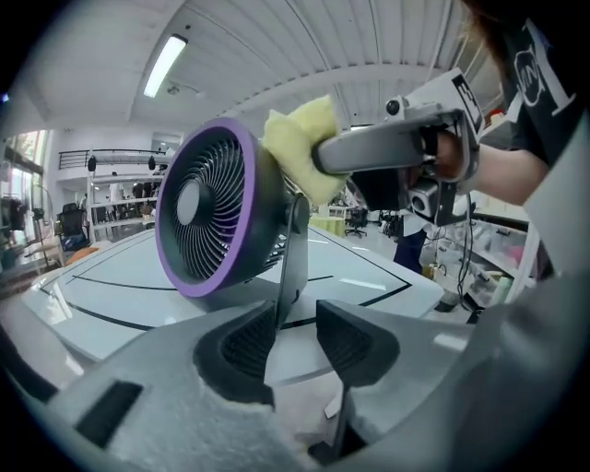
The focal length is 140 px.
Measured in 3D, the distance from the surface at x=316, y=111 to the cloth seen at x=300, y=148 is 3.9 cm.
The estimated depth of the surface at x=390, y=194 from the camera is 13.6 cm.
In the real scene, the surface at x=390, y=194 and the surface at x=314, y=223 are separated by 197.9 cm, point to point.
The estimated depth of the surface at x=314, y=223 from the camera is 210.4 cm.
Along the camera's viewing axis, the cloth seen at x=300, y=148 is 10.2 cm out.
